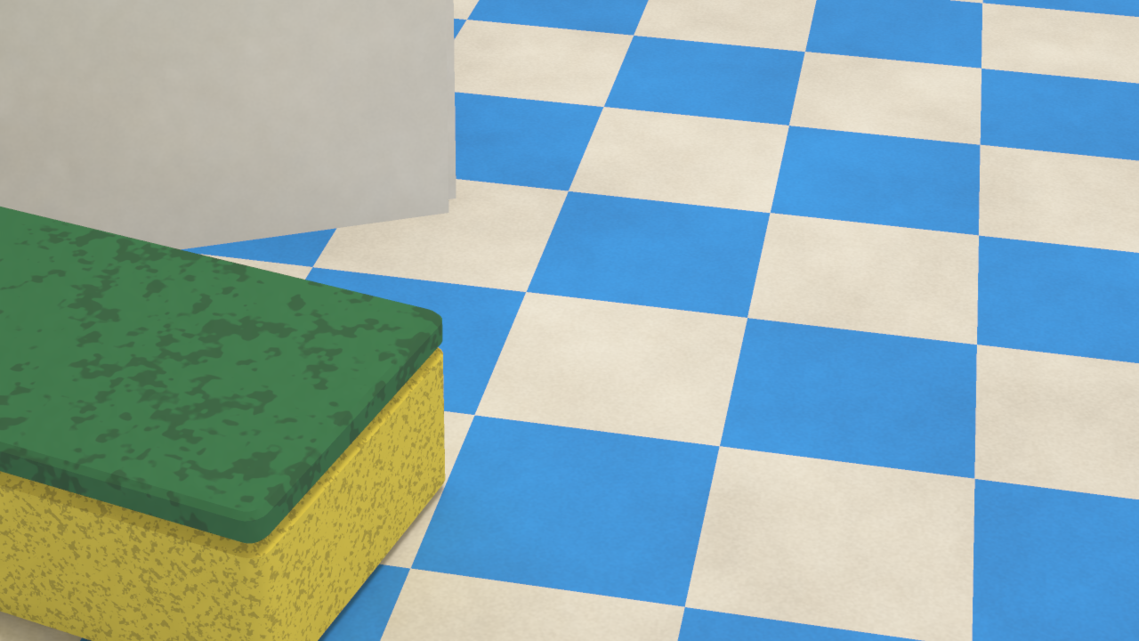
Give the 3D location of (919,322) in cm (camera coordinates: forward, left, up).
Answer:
(40.1, -7.4, 0.0)

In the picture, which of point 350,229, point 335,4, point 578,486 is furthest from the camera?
point 350,229

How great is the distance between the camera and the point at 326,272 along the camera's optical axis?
16.27 inches

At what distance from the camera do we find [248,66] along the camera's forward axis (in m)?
0.404

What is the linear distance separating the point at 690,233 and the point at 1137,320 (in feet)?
0.328

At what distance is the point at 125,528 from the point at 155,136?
0.137 meters

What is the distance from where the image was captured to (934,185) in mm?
455

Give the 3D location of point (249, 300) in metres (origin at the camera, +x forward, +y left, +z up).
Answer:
(0.331, 0.056, 0.004)

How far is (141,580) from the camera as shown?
29.5 centimetres

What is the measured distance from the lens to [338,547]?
30.8cm

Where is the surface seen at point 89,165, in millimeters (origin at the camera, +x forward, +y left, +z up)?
(404, 103, 33)

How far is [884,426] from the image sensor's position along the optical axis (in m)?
0.367

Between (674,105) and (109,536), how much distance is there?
0.238m

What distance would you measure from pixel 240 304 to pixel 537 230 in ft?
0.378

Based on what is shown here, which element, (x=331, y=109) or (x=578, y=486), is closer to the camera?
(x=578, y=486)

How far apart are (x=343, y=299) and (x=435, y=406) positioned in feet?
0.082

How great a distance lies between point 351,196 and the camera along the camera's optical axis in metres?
0.428

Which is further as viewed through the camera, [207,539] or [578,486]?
[578,486]

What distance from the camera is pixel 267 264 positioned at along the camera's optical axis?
1.364ft

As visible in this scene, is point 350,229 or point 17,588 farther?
point 350,229

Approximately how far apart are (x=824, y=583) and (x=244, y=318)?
0.110 meters

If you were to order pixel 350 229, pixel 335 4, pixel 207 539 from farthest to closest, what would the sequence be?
pixel 350 229 → pixel 335 4 → pixel 207 539

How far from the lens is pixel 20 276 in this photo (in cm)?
33.6
